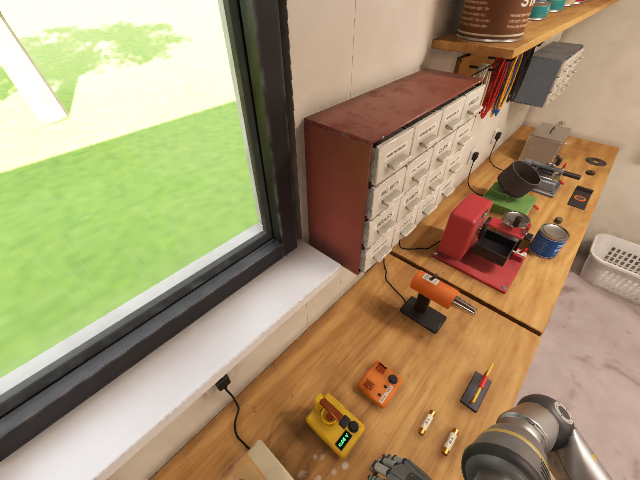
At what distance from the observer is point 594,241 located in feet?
7.722

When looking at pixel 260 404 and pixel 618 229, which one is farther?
pixel 618 229

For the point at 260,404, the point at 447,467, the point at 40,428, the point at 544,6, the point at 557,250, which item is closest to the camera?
the point at 40,428

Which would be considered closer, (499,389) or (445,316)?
(499,389)

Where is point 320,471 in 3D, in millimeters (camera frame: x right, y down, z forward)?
(1, 603, 797)

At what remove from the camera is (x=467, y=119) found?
82.6cm

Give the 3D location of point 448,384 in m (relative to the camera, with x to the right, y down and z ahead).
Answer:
(0.402, 0.452, 0.957)

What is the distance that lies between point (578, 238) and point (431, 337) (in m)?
0.978

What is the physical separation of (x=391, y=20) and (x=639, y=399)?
2442 mm

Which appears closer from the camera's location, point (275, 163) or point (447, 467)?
point (275, 163)

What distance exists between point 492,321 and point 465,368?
0.777 ft

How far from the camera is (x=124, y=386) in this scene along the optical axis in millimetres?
541

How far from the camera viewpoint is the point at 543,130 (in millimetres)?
1918

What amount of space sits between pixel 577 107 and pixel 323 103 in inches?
98.30

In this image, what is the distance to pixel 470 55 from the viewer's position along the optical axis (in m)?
1.056

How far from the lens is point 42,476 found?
0.447 meters

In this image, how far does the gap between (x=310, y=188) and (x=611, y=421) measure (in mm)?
2190

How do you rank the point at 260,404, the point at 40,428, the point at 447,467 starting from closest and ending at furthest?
the point at 40,428, the point at 447,467, the point at 260,404

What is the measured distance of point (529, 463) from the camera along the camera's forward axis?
0.433m

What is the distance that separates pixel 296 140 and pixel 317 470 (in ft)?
2.710

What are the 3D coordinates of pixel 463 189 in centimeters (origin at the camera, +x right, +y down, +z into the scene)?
(83.0, -29.2, 176.9)

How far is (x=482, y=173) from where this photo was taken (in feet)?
6.231

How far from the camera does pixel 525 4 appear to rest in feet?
2.457
